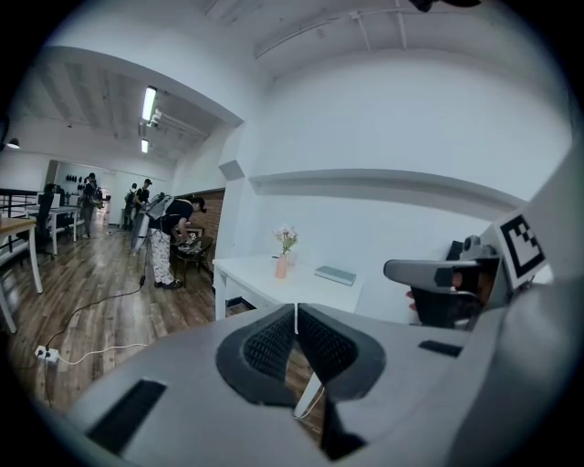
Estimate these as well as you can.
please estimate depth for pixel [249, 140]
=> About 129.5 cm from the camera.
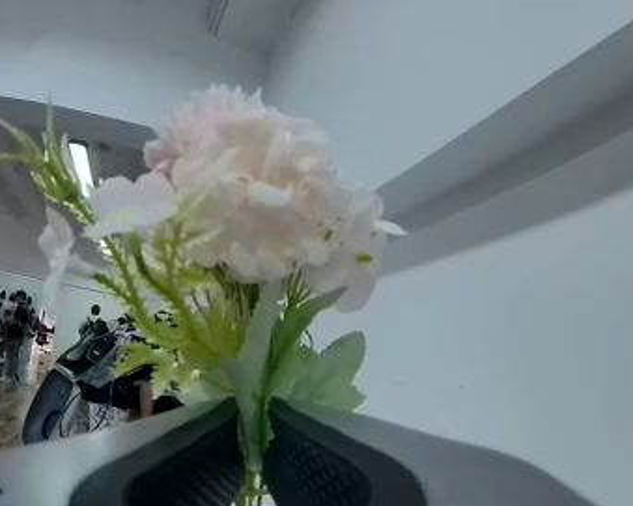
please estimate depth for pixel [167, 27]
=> About 142.6 cm from the camera.
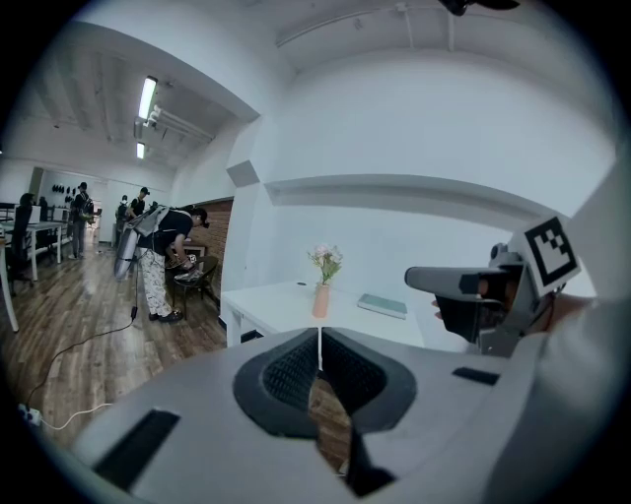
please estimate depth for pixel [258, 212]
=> About 118.8 cm from the camera.
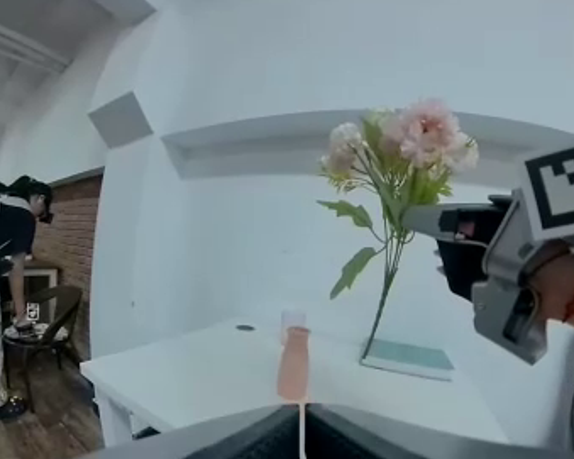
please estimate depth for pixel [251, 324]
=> About 88.5 cm from the camera.
